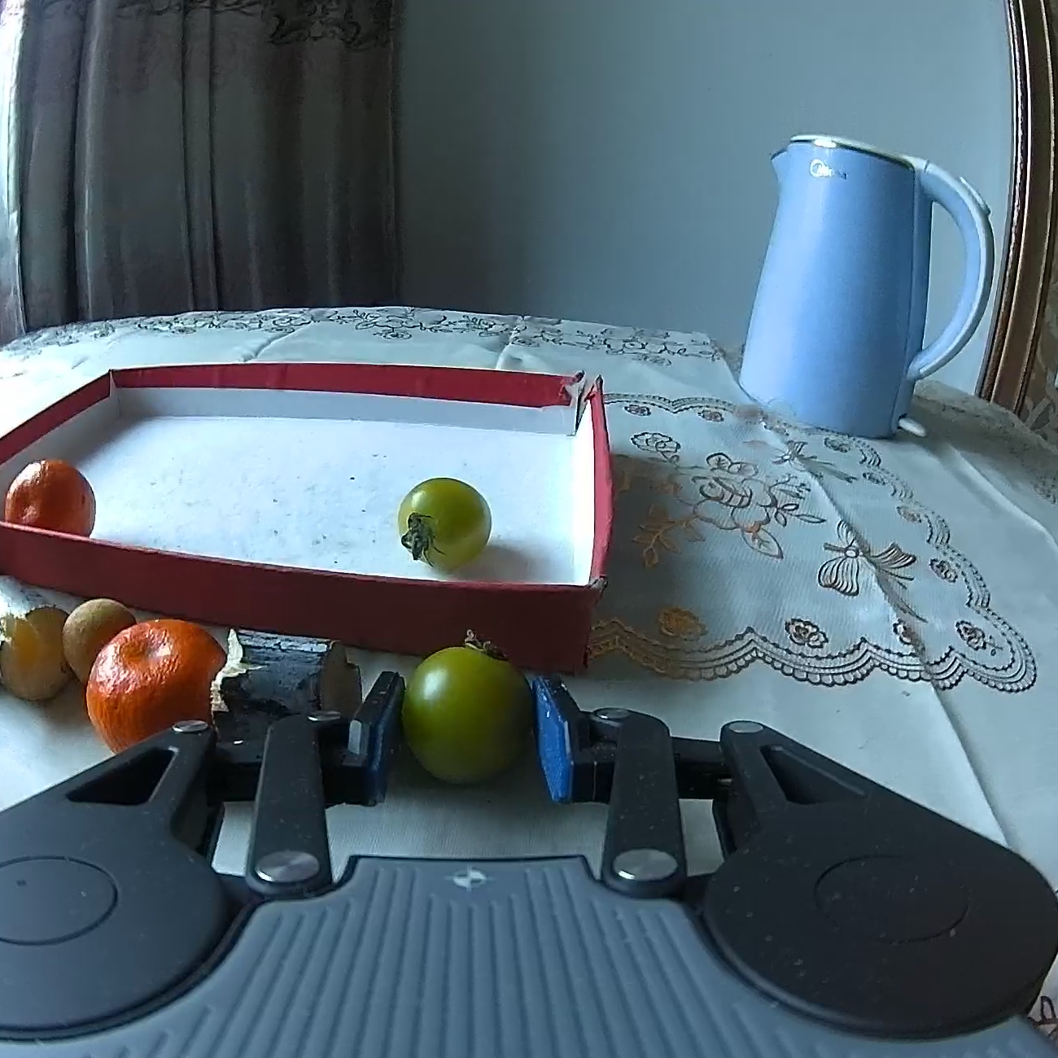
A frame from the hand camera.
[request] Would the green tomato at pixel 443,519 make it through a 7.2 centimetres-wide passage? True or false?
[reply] True.
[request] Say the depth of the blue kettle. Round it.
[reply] The distance between the camera and the blue kettle comes out to 37 centimetres.
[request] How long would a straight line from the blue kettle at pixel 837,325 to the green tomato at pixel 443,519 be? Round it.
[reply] As the crow flies, the blue kettle at pixel 837,325 to the green tomato at pixel 443,519 is 36 centimetres.
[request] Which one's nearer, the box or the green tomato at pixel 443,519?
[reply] When the box and the green tomato at pixel 443,519 are compared by distance to the camera, the closer is the green tomato.
